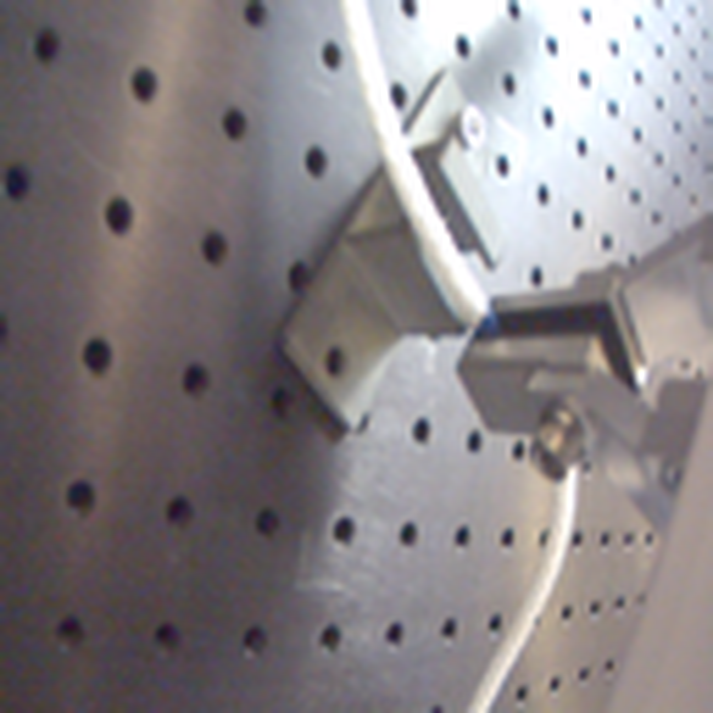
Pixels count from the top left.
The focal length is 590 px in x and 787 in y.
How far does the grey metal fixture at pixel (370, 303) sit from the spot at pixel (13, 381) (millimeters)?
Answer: 95 mm.
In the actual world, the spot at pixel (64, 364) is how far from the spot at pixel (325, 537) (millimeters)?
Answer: 80 mm.
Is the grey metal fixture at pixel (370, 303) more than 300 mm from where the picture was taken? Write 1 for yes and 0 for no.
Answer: 0
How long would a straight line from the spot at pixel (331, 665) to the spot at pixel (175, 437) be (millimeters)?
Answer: 71 mm.
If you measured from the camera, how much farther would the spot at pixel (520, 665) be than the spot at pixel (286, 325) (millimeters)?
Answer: 68 mm.
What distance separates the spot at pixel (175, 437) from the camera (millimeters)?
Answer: 136 mm.
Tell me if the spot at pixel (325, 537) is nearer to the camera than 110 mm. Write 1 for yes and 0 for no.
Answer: 0
